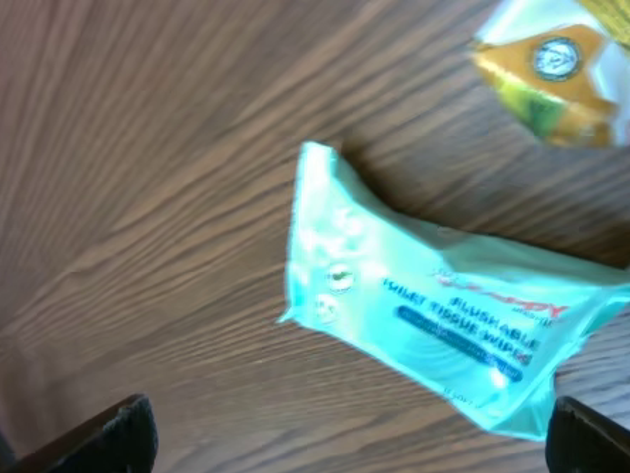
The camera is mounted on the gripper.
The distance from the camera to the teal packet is 16.2 centimetres.
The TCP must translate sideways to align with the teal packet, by 4.4 centimetres right.
